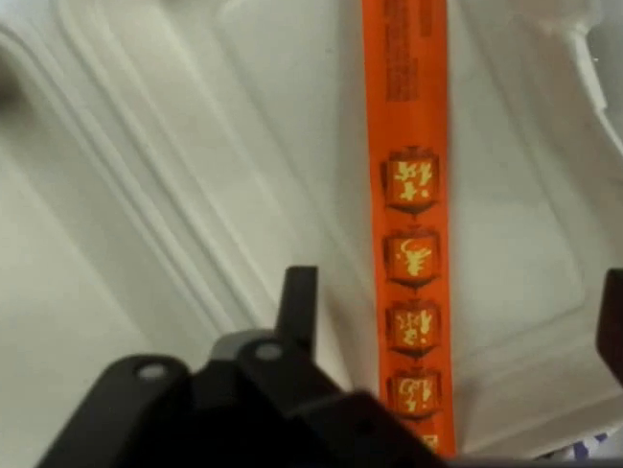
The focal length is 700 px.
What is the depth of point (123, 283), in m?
0.268
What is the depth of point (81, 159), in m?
0.251
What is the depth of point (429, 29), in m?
0.229
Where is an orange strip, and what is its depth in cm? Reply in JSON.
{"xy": [409, 125], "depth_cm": 23.5}
